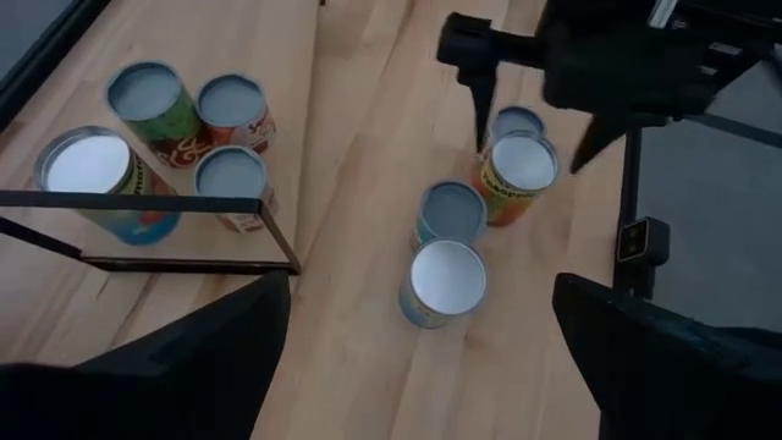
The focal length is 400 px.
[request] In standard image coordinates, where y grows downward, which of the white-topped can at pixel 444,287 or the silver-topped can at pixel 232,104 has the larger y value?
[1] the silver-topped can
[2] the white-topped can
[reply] 2
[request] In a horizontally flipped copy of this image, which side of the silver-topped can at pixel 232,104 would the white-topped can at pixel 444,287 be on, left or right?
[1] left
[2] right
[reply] 1
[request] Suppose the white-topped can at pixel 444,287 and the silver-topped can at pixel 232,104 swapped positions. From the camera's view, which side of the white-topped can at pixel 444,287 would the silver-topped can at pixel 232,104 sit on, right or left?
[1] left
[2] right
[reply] 2
